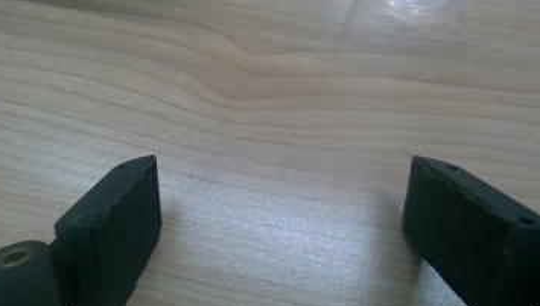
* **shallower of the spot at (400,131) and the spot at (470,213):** the spot at (470,213)
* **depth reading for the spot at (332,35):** 15 cm
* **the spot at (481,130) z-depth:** 12 cm
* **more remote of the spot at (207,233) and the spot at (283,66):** the spot at (283,66)
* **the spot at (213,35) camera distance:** 14 cm
